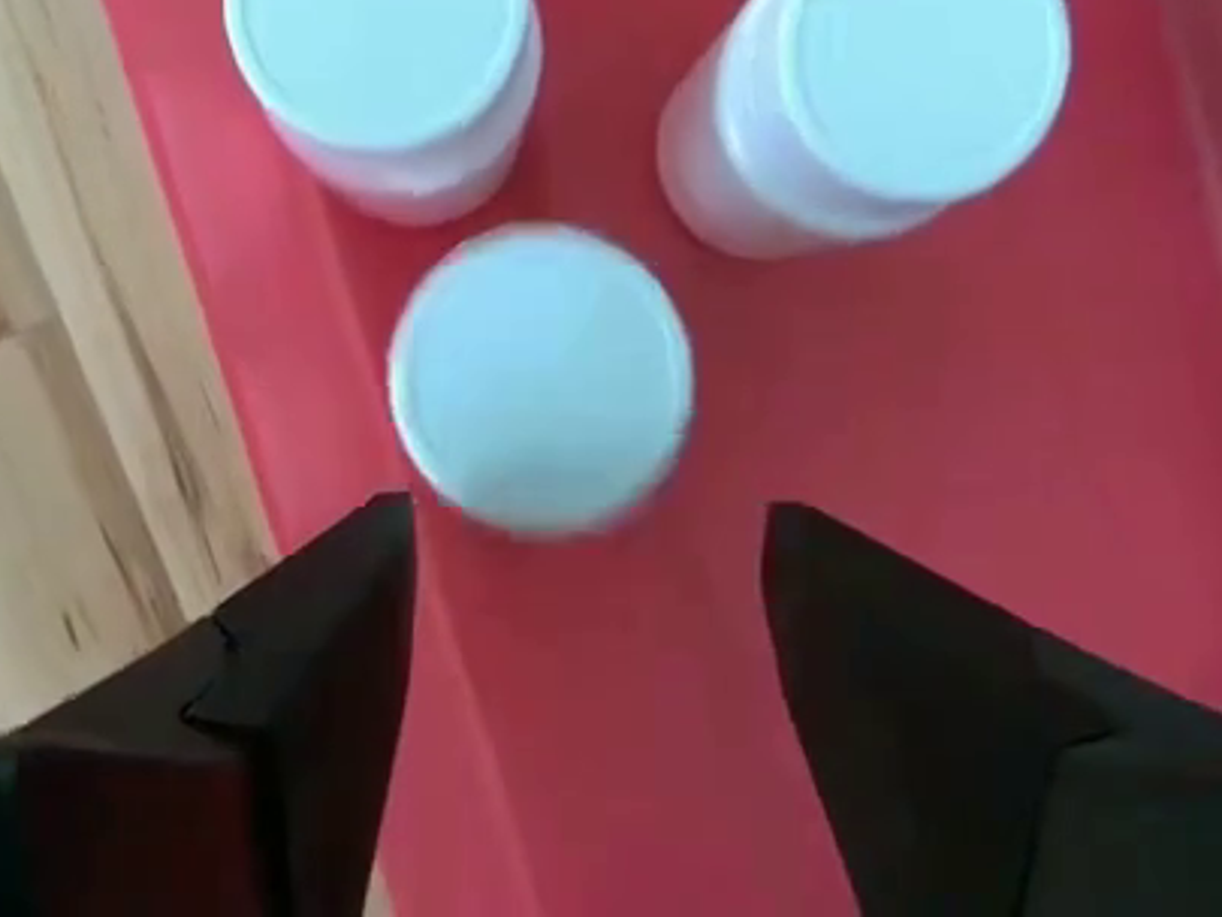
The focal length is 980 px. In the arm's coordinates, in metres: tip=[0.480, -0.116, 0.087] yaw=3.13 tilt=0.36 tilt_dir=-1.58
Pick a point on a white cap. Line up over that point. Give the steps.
White cap: pixel (541, 348)
Going straight down, the gripper lands at: (604, 546)
Offset right in the picture ≈ -0.007 m
Offset up in the picture ≈ 0.023 m
Picture right, in the arm's axes = (cos(yaw), sin(yaw)) = (cos(3.13), sin(3.13)) = (-1.000, 0.012)
Picture up, in the arm's axes = (-sin(yaw), cos(yaw)) = (-0.012, -1.000)
Move = offset right × picture right + offset up × picture up = -0.007 × (-1.000, 0.012) + 0.023 × (-0.012, -1.000) = (0.007, -0.023) m
Target = tip + move = (0.480, -0.116) + (0.007, -0.023) = (0.487, -0.139) m
Distance to move = √(0.007² + (-0.023)²) = 0.024 m
Lined up before the move (within 0.02 m)? 0.024 ≥ 0.02, so no
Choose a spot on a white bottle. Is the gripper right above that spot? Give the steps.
White bottle: pixel (378, 13)
Going straight down, the gripper lands at: (604, 546)
Offset right in the picture ≈ -0.027 m
Offset up in the picture ≈ 0.062 m
Picture right, in the arm's axes = (cos(yaw), sin(yaw)) = (cos(3.13), sin(3.13)) = (-1.000, 0.012)
Picture up, in the arm's axes = (-sin(yaw), cos(yaw)) = (-0.012, -1.000)
Move = offset right × picture right + offset up × picture up = -0.027 × (-1.000, 0.012) + 0.062 × (-0.012, -1.000) = (0.026, -0.062) m
Target = tip + move = (0.480, -0.116) + (0.026, -0.062) = (0.506, -0.178) m
Distance to move = √(0.026² + (-0.062)²) = 0.067 m
Lined up (within 0.02 m)? 0.067 ≥ 0.02, so no
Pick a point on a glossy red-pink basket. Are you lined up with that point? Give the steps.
Glossy red-pink basket: pixel (1108, 390)
Going straight down, the gripper lands at: (604, 546)
Offset right in the picture ≈ 0.106 m
Offset up in the picture ≈ 0.018 m
Picture right, in the arm's axes = (cos(yaw), sin(yaw)) = (cos(3.13), sin(3.13)) = (-1.000, 0.012)
Picture up, in the arm's axes = (-sin(yaw), cos(yaw)) = (-0.012, -1.000)
Move = offset right × picture right + offset up × picture up = 0.106 × (-1.000, 0.012) + 0.018 × (-0.012, -1.000) = (-0.106, -0.017) m
Target = tip + move = (0.480, -0.116) + (-0.106, -0.017) = (0.374, -0.133) m
Distance to move = √((-0.106)² + (-0.017)²) = 0.107 m
Lined up (within 0.02 m)? 0.107 ≥ 0.02, so no
